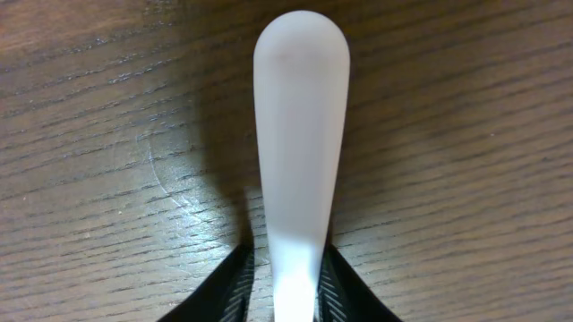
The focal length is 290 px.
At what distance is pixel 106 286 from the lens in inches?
4.00

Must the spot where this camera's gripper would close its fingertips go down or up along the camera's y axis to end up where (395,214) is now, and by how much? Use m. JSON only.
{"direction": "up", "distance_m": 0.018}

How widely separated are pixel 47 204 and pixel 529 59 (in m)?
0.14

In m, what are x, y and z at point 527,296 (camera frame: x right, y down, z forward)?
(0.084, 0.047, 0.100)

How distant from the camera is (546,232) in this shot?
0.09 metres

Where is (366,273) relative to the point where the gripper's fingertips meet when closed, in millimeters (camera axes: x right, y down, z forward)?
(28, 3, 2)

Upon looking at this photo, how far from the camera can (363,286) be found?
0.07 meters

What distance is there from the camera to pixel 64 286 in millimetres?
102

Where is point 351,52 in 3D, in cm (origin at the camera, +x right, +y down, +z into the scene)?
(1.6, -2.6, 7.0)

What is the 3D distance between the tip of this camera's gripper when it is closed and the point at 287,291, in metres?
0.009

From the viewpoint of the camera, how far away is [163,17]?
0.221 ft

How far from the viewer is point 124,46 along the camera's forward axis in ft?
0.23

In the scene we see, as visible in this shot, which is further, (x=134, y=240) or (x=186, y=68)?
(x=134, y=240)

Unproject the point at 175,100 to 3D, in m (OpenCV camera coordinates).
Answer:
(-0.028, -0.015, 0.075)

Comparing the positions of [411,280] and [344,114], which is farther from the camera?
[411,280]

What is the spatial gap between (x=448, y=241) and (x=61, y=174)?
0.12m

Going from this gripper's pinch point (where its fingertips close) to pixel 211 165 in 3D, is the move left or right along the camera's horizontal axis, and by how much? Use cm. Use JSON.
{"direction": "left", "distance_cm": 2.0}

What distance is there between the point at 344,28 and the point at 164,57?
4.4 cm

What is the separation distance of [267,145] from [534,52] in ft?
0.23

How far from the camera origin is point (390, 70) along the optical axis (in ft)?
0.23

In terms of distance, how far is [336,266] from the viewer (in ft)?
0.26

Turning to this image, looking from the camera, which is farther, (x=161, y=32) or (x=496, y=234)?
(x=496, y=234)

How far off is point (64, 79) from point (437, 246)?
0.12 metres

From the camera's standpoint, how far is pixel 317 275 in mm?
96

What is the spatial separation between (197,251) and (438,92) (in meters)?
0.09
